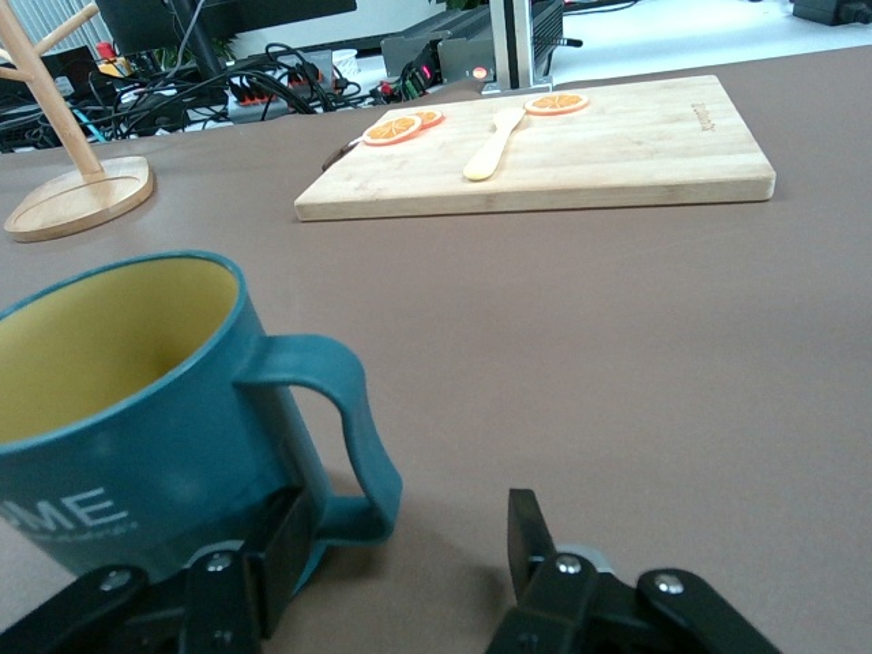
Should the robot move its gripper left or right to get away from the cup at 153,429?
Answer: right
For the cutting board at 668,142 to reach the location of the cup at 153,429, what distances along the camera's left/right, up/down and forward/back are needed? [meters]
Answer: 0.228 to the left, 0.159 down, 0.267 back
